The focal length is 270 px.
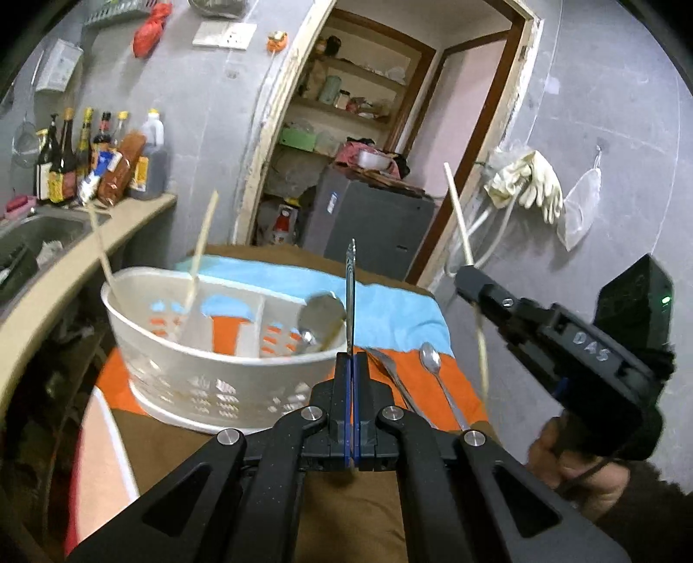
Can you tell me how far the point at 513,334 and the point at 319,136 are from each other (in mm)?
2023

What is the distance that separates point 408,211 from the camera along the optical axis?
4.079 feet

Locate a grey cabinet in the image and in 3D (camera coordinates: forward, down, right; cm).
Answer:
[373,220], at (121.0, -33.7, 11.7)

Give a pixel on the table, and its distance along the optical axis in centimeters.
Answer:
(347, 519), 17.0 centimeters

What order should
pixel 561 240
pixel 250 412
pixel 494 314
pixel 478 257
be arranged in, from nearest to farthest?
pixel 494 314, pixel 250 412, pixel 561 240, pixel 478 257

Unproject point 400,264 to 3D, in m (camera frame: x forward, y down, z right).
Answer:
(1.399, -0.150, 0.279)

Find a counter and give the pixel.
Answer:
[65,269]

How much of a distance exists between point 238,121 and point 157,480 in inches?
30.35

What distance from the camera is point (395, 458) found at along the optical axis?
0.212 ft

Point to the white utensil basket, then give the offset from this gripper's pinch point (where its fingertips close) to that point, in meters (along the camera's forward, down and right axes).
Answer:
[216, 381], offset (0.024, 0.024, -0.087)

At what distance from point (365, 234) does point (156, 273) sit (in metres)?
1.129

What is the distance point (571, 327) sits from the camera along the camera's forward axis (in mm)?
87

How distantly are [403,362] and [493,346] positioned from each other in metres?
0.578

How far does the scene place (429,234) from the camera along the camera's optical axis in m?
1.033

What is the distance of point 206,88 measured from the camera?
485 mm

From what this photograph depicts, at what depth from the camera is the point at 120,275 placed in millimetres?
143

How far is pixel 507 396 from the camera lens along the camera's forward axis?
686mm

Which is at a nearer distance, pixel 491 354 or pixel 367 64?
pixel 491 354

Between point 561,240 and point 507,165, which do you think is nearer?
point 561,240

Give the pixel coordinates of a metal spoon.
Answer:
[351,299]

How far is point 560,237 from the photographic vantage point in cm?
57.6

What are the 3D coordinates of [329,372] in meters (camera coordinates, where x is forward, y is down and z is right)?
(0.187, 0.058, -0.013)
